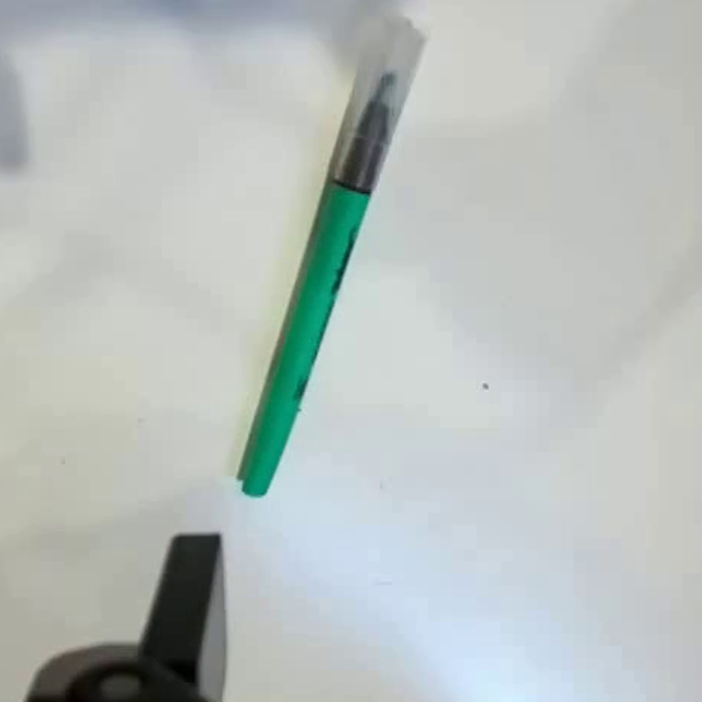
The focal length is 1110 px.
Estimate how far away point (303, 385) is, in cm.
33.1
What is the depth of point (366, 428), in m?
0.359
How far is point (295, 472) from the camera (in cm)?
35.8
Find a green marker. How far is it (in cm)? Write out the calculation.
Position in the image: (385, 74)
Edges: (245, 494), (403, 19)
Span in pixels = √((403 − 245)² + (494 − 19)²) = 501 px
Real span ≈ 14.5 cm
Depth = focal length × real span / span in pixels = 1110 × 14.5 / 501 = 32.1 cm
